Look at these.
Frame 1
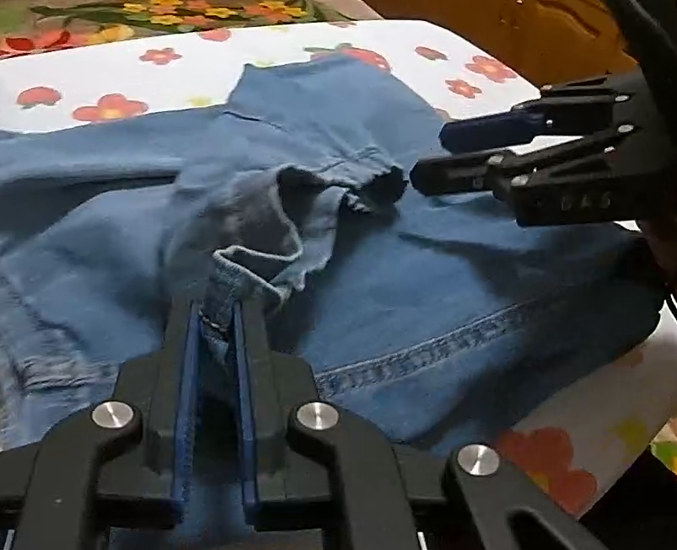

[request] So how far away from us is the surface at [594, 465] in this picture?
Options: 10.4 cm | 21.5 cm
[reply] 21.5 cm
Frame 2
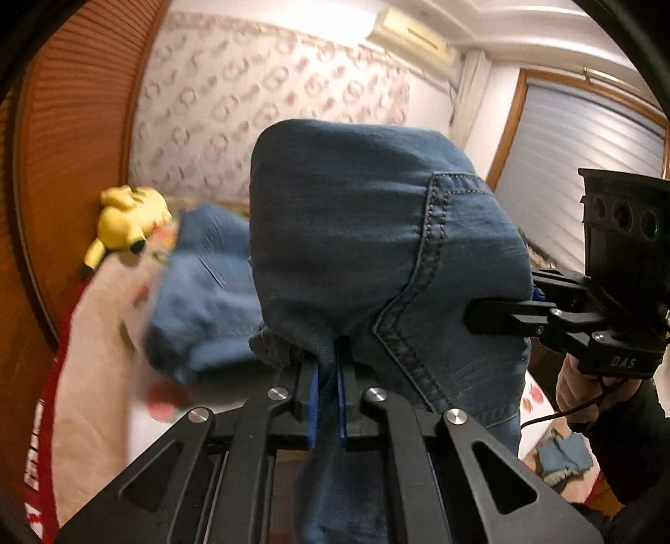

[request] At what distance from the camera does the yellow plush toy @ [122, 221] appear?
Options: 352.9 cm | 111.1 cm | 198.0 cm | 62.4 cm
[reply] 62.4 cm
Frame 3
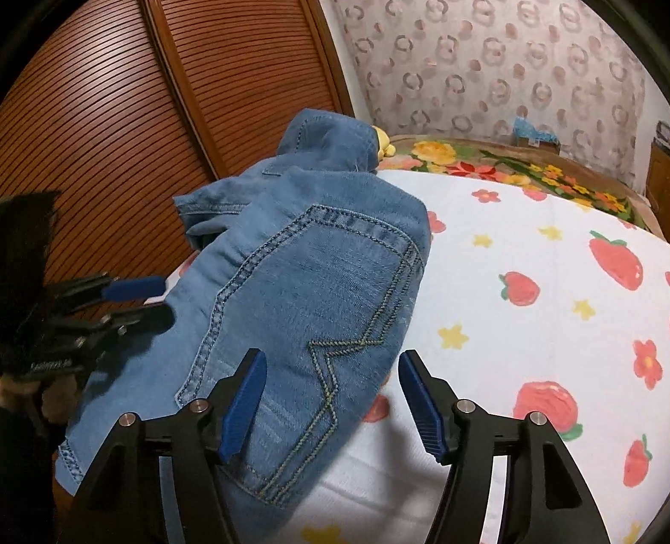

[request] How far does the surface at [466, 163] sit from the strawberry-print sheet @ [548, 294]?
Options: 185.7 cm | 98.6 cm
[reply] 98.6 cm
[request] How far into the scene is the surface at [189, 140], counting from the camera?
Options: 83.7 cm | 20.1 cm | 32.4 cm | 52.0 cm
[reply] 52.0 cm
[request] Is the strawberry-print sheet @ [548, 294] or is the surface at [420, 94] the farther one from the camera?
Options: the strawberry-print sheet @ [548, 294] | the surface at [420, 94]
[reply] the surface at [420, 94]
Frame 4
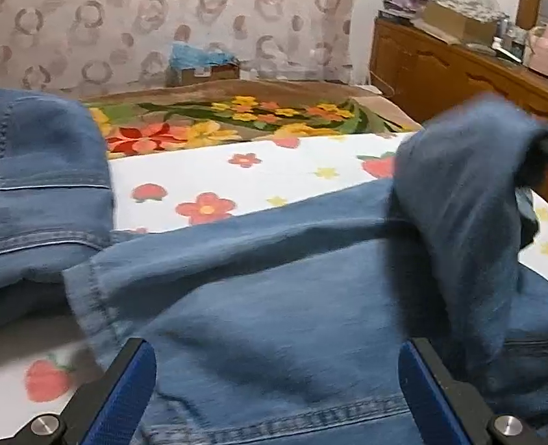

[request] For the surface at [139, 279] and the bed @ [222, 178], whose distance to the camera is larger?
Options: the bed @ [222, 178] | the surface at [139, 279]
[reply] the bed @ [222, 178]
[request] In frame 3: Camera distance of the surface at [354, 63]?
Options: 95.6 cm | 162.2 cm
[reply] 162.2 cm
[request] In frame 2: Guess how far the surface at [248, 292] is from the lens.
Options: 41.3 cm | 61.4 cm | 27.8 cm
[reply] 27.8 cm
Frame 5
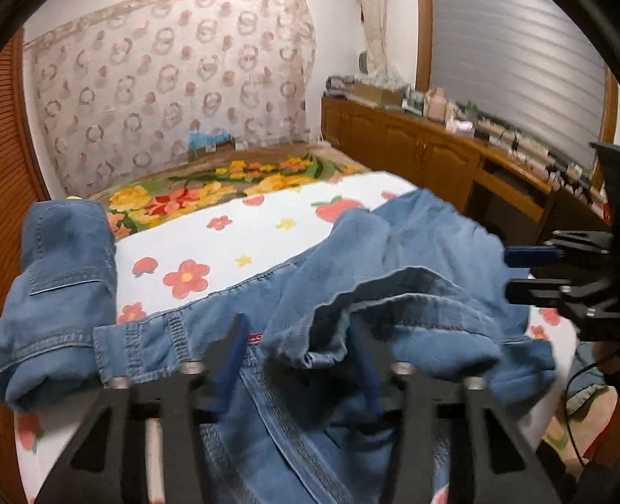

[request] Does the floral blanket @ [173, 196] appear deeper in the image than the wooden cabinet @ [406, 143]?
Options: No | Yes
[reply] No
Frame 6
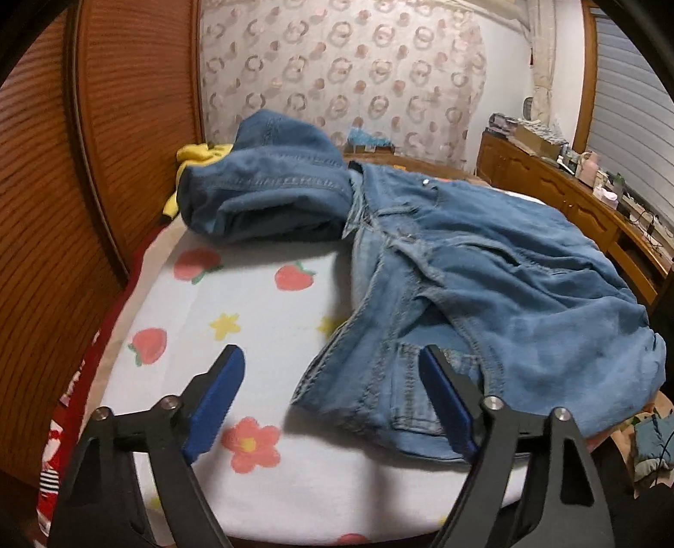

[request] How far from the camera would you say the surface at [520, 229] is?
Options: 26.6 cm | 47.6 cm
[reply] 26.6 cm
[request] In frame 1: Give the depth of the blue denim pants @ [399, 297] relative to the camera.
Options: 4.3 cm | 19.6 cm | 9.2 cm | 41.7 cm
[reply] 19.6 cm
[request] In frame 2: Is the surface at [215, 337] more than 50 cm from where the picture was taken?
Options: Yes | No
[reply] No
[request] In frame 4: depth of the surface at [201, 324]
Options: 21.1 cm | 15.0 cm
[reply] 21.1 cm
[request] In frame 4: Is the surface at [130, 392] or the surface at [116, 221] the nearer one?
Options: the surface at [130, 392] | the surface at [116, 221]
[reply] the surface at [130, 392]
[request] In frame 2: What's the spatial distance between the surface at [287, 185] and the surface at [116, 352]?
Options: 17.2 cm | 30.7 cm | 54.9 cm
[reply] 54.9 cm
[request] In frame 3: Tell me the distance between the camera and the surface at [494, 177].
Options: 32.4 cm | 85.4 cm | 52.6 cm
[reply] 85.4 cm
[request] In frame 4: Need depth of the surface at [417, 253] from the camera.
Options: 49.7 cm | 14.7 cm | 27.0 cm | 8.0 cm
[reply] 27.0 cm
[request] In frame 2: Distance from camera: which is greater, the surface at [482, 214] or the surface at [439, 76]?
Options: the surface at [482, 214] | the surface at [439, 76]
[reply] the surface at [439, 76]
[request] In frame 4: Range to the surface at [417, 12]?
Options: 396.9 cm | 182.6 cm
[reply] 182.6 cm
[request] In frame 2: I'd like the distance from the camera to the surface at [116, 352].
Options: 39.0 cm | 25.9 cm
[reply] 39.0 cm
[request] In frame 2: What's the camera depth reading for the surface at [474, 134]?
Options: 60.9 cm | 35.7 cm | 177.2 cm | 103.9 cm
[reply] 177.2 cm
